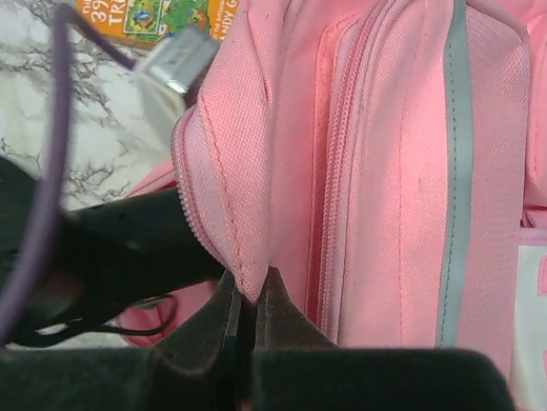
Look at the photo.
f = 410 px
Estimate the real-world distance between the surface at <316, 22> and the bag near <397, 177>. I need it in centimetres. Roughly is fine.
7 cm
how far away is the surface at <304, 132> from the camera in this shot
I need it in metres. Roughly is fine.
0.17 m
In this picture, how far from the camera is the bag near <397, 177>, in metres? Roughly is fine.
0.17 m
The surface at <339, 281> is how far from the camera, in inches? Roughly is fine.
6 in
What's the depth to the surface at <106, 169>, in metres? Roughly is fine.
0.45 m
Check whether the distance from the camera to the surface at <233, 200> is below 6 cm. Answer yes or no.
no
